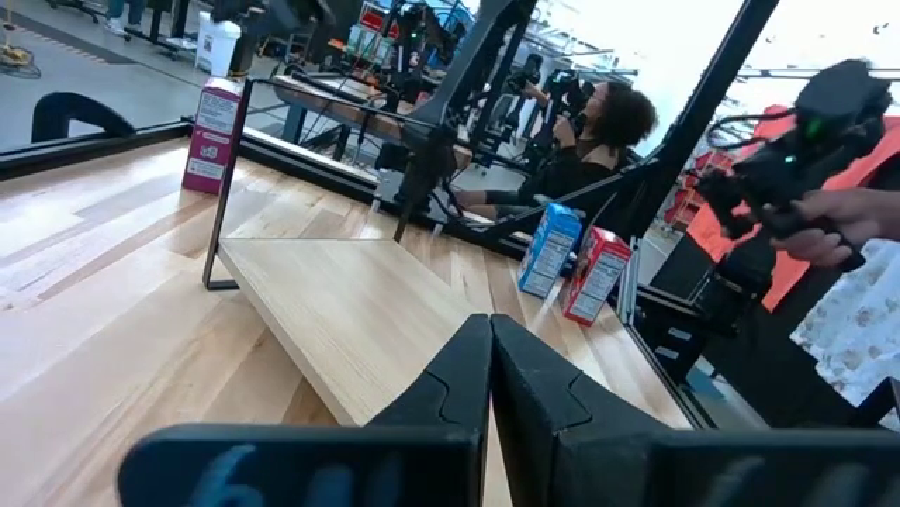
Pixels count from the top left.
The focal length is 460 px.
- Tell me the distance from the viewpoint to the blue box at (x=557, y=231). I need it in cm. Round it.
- about 64cm
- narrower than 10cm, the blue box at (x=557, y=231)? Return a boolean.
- true
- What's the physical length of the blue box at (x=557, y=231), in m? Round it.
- about 0.14m
